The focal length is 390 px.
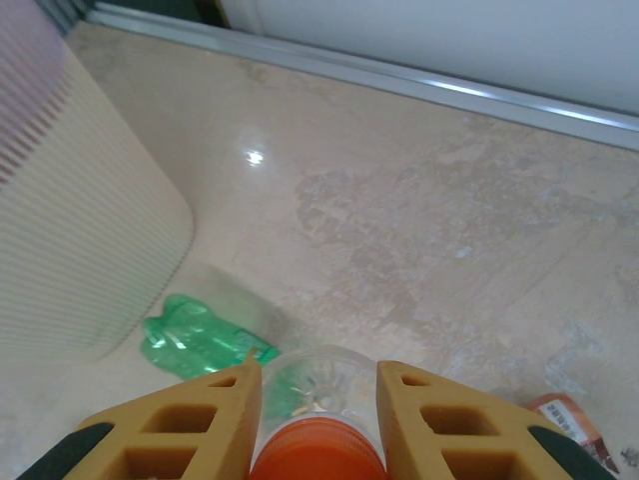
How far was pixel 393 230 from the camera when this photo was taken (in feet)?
1.246

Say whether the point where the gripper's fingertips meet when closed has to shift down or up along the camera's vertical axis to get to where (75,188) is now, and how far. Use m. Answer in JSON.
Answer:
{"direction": "up", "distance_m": 0.063}

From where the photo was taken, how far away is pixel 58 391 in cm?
36.7

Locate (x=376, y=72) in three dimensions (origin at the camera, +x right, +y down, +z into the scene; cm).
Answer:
(7.1, -19.5, 46.4)

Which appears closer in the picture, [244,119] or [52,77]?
[52,77]

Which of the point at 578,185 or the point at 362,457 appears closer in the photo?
the point at 362,457

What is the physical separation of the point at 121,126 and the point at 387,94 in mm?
293

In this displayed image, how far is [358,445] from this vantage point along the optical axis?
7.6cm

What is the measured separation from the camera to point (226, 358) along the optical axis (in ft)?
1.007

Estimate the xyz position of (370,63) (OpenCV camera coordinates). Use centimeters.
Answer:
(6.5, -21.0, 47.3)

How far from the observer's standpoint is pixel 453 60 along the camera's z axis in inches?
19.28

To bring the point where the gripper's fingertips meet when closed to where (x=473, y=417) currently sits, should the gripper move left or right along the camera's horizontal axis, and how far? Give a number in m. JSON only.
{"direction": "right", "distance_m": 0.027}

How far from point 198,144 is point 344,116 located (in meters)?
0.174

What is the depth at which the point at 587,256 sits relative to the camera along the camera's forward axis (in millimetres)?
342

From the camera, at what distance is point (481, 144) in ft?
1.319

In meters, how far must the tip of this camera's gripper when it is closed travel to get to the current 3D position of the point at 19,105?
0.199

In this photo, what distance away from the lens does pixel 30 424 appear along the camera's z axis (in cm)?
35.9

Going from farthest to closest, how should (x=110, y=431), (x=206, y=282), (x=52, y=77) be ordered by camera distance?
1. (x=206, y=282)
2. (x=52, y=77)
3. (x=110, y=431)

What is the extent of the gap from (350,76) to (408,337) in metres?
0.308

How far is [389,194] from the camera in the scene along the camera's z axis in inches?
15.59

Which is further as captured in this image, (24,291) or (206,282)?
(206,282)

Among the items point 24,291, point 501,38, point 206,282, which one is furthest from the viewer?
point 501,38

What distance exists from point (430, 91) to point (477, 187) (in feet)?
0.428

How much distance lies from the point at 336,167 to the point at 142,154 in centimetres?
19.7

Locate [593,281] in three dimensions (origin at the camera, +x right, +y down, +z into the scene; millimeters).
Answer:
(236, 37, 333)

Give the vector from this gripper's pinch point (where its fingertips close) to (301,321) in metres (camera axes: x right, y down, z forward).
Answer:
(-0.015, 0.042, 0.264)

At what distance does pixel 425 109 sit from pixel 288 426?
1.352 feet
